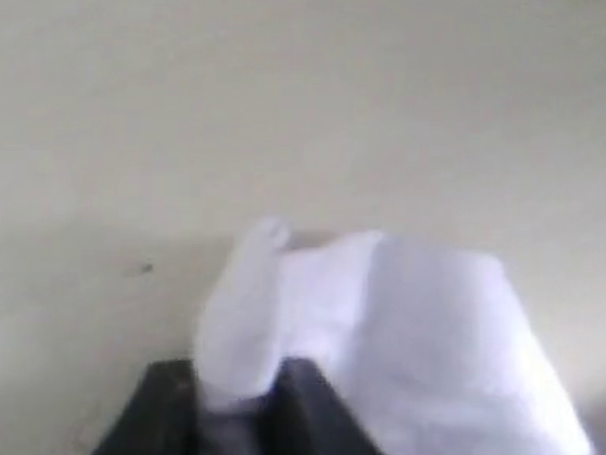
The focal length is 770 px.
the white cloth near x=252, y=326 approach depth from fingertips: 0.5 inches
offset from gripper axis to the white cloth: 0.1 inches right, then 0.4 inches up
